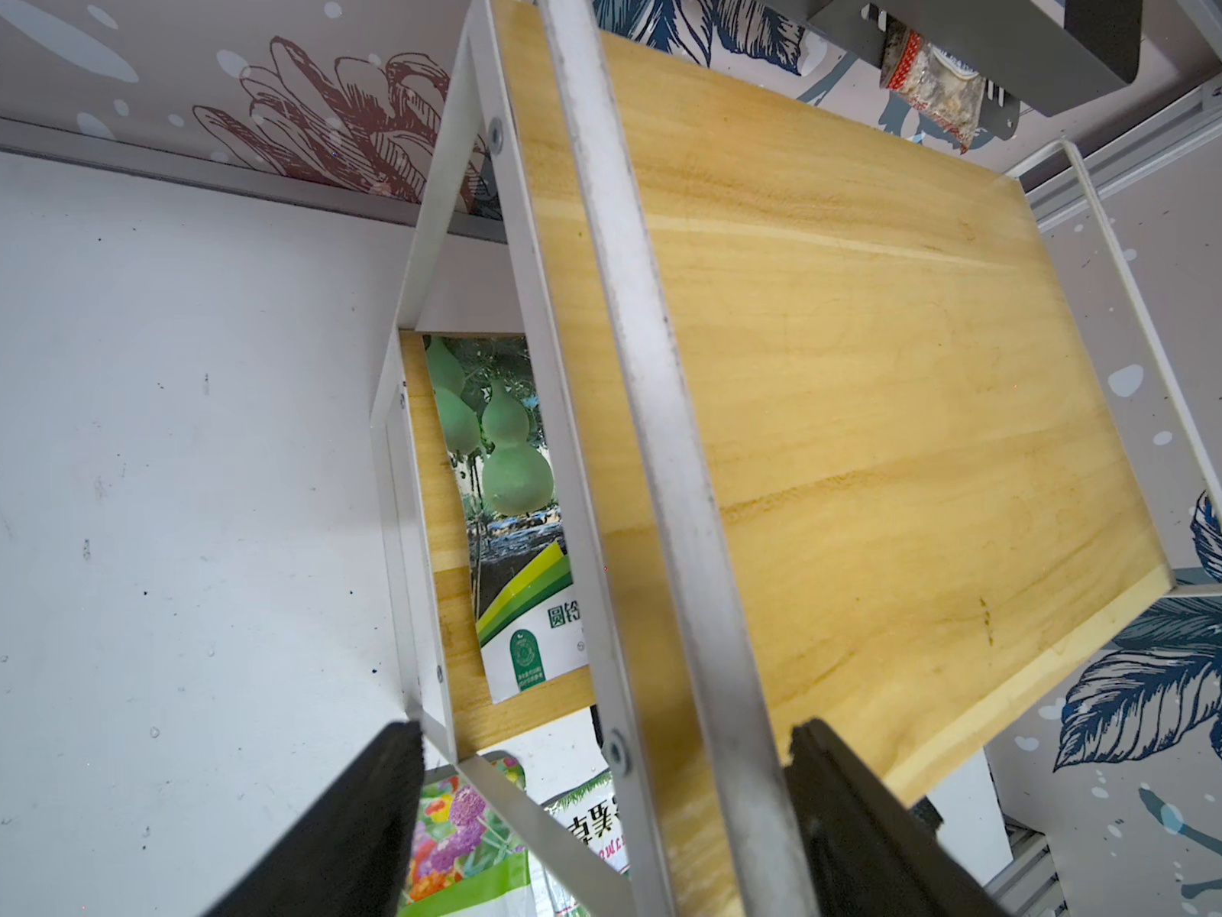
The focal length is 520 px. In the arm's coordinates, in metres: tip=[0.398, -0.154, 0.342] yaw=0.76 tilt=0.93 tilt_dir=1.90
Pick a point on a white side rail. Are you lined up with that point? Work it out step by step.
White side rail: pixel (643, 397)
Spot straight below the gripper: (605, 739)
Error right in the picture ≈ -0.010 m (measured parallel to the ground, though from here the point appears right of the landing spot)
Error up in the picture ≈ 0.051 m
Picture right, in the arm's axes = (cos(yaw), sin(yaw)) = (cos(0.76), sin(0.76)) = (0.725, 0.689)
Picture up, in the arm's axes = (-sin(yaw), cos(yaw)) = (-0.689, 0.725)
Move = error right × picture right + error up × picture up = -0.010 × (0.725, 0.689) + 0.051 × (-0.689, 0.725) = (-0.042, 0.030) m
New position = tip + move = (0.398, -0.154) + (-0.042, 0.030) = (0.356, -0.124) m
Length of the move = √((-0.042)² + 0.030²) = 0.052 m
Lined up (within 0.02 m)? 0.052 ≥ 0.02, so no
